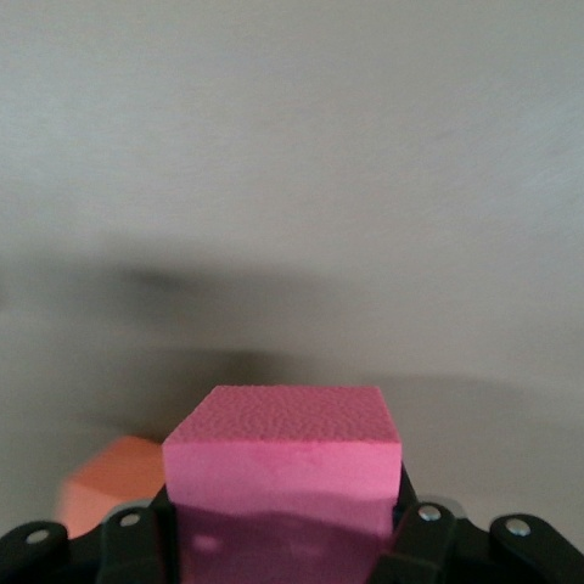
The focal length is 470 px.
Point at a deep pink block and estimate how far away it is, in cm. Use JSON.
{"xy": [281, 473], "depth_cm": 11.3}
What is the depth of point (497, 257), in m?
0.253
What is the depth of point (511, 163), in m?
0.245
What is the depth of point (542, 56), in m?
0.236
